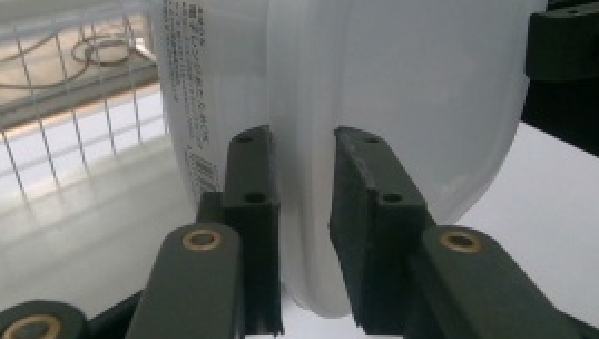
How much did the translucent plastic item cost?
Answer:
Can't tell from the photo.
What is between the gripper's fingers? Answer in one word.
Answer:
Plastic
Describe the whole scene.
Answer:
Two dark gripper fingers are on either side of the edge of a translucent, rounded plastic item with printed text and a barcode on it. Behind it are a pale surface and a wire grid at the upper left, with a coiled cable beyond the grid.
The spot at x=379, y=56 or the surface at x=531, y=134: which one is nearer the camera?
Answer:
spot at x=379, y=56
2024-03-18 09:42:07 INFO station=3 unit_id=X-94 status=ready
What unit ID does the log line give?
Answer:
The unit ID in the log line is X-94.
